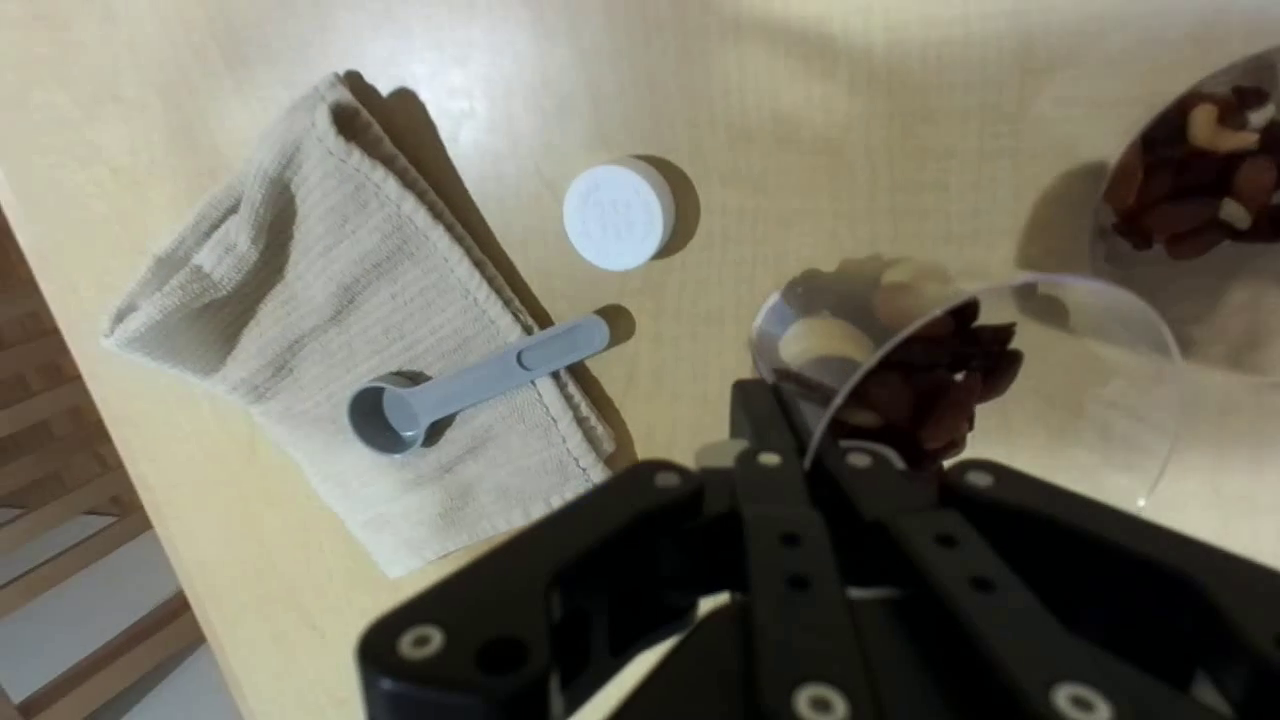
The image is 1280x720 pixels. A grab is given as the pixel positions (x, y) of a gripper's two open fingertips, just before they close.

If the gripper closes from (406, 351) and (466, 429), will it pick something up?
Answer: Yes

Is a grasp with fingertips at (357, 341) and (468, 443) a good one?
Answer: Yes

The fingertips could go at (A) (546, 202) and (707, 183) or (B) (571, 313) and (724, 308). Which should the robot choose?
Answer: A

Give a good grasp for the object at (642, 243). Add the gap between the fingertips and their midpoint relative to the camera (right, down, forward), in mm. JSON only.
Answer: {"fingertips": [[582, 143], [670, 274]], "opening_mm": 65, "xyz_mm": [-8, -64, 308]}

